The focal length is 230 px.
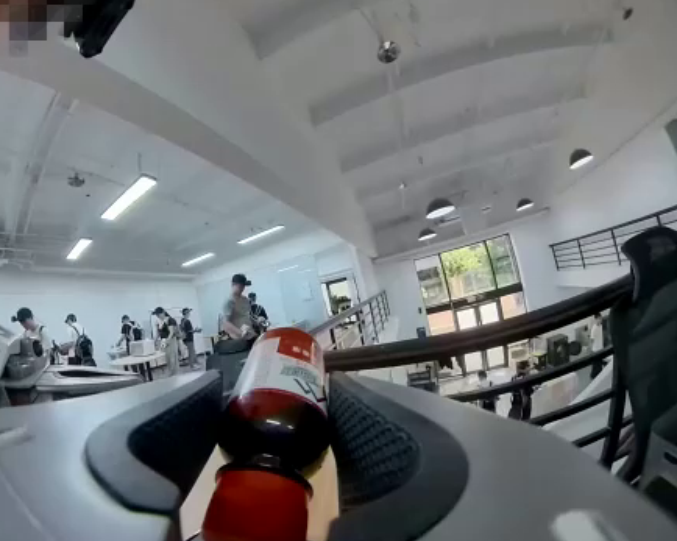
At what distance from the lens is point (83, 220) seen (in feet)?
9.964

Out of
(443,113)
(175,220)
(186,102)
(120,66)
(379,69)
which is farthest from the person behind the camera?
(175,220)

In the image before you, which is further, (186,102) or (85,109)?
(85,109)

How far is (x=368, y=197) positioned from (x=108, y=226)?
6.237 m

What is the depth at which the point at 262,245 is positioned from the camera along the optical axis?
616.6cm

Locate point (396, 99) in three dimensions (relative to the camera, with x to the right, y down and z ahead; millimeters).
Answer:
(988, -2525, 3148)

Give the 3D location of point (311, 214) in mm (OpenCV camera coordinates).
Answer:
(-300, -647, 2674)

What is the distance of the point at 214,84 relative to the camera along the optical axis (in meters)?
1.068

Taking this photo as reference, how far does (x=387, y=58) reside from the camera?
61.06 inches

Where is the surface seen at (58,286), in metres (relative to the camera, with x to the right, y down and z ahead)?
(-6.515, 0.448, 3.179)

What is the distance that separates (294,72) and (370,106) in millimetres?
1342

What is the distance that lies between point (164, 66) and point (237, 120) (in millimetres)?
593

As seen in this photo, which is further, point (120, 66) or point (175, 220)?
point (175, 220)

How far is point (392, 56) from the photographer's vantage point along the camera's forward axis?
153.1 centimetres

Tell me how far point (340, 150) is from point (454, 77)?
7.300 ft

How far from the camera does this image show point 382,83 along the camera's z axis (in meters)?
2.833

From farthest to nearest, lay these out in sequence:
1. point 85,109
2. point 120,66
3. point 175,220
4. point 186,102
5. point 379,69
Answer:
point 175,220, point 379,69, point 85,109, point 186,102, point 120,66

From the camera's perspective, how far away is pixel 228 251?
20.066ft

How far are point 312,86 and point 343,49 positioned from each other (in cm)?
62.6

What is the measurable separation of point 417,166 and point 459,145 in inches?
39.59

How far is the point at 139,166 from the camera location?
2.483 m

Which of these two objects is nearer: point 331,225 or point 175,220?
point 331,225

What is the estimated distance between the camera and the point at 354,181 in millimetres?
5140
